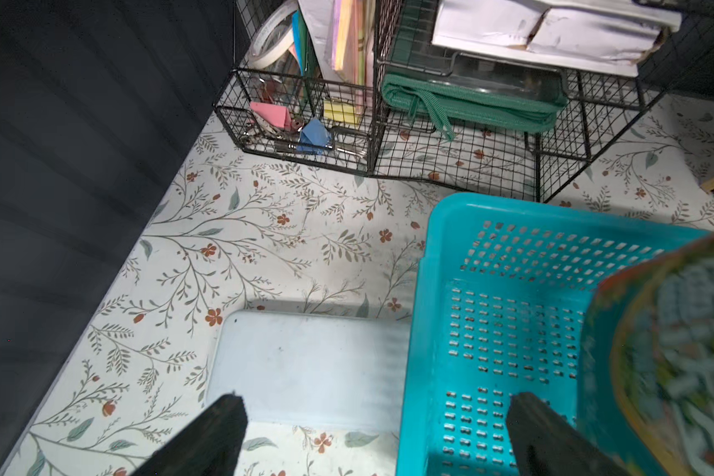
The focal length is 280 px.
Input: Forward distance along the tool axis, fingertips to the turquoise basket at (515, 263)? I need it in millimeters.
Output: Approx. 186 mm.
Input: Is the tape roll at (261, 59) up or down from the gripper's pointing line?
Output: Up.
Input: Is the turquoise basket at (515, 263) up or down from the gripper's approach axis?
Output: Down.
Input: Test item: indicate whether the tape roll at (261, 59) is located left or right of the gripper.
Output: Left.
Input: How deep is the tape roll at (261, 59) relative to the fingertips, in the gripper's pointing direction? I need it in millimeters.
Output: Approx. 322 mm.
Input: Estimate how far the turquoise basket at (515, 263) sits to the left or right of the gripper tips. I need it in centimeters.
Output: Right 14.6 cm.
